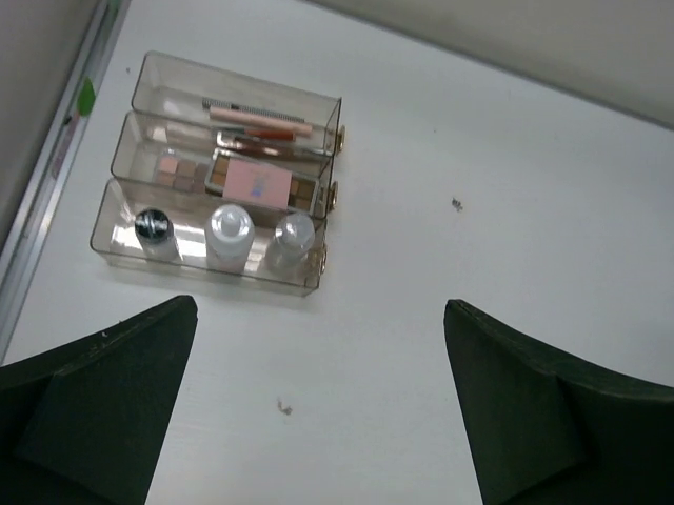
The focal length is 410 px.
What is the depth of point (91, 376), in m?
0.087
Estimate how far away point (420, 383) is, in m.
0.499
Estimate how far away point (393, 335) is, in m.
0.505
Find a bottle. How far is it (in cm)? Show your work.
Position in the image: (230, 228)
Edges: (205, 238), (253, 238)
Size in pixels = 253 - 205 = 48 px
True size ≈ 4.0 cm
Distance = focal length * true size / size in pixels = 410 * 4.0 / 48 = 34.2 cm
